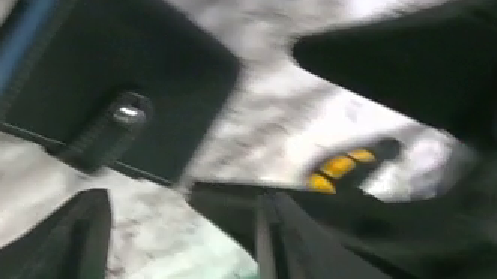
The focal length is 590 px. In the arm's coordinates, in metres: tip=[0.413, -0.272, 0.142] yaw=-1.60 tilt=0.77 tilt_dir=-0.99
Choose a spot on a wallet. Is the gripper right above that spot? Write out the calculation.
Wallet: at (95, 71)
Where the gripper would land: (28, 90)
Offset right in the picture ≈ 0.028 m
Offset up in the picture ≈ 0.001 m
Picture right, in the arm's axes = (cos(yaw), sin(yaw)) = (cos(-1.60), sin(-1.60)) = (-0.029, -1.000)
Picture up, in the arm's axes = (-sin(yaw), cos(yaw)) = (1.000, -0.029)
Move = offset right × picture right + offset up × picture up = 0.028 × (-0.029, -1.000) + 0.001 × (1.000, -0.029) = (0.000, -0.028) m
Goal = tip + move = (0.413, -0.272) + (0.000, -0.028) = (0.413, -0.300) m
Distance to move = √(0.000² + (-0.028)²) = 0.028 m
Lined up (within 0.02 m)? 0.028 ≥ 0.02, so no
